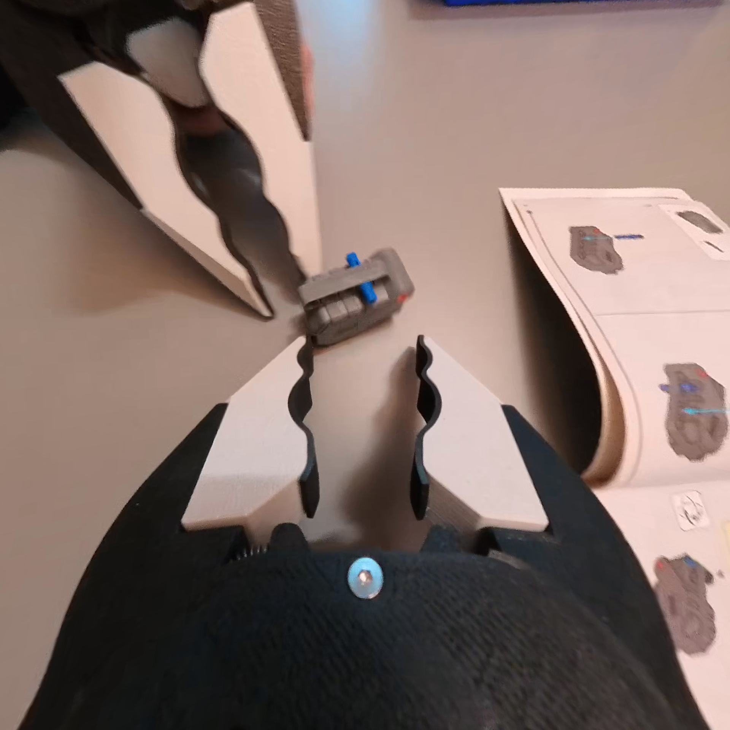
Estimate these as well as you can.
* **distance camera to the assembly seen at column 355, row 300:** 0.133 m.
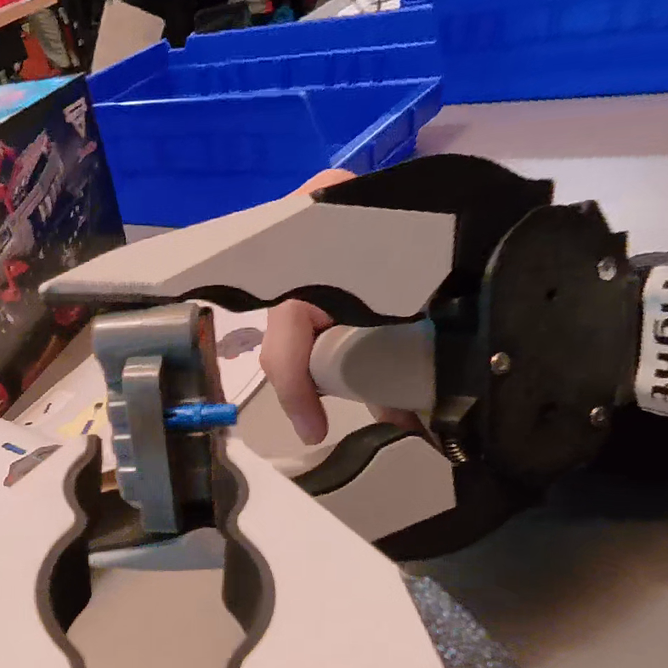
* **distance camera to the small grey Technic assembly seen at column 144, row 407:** 0.141 m.
